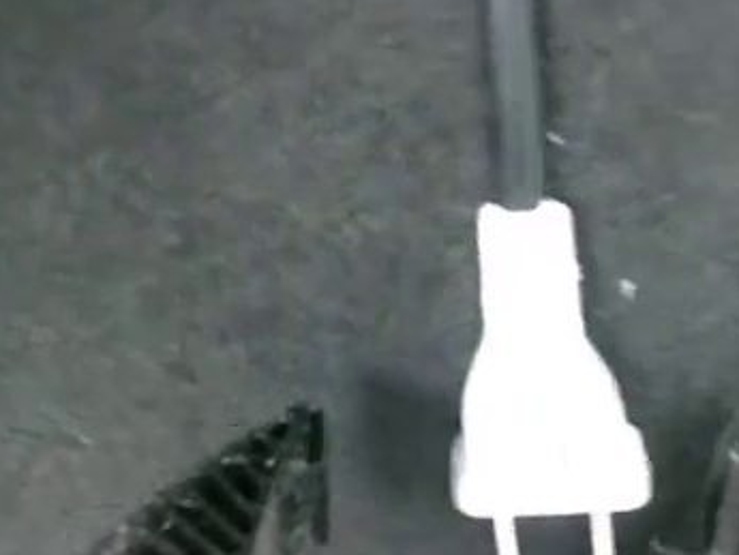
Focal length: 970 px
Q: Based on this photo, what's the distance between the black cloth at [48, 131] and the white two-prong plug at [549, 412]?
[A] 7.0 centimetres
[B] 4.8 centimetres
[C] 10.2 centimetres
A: A
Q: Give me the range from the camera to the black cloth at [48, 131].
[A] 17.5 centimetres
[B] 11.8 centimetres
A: B
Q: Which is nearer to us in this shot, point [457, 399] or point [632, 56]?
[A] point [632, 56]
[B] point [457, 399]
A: A
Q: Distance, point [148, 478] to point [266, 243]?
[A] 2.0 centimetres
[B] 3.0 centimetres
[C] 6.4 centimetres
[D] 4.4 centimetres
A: D
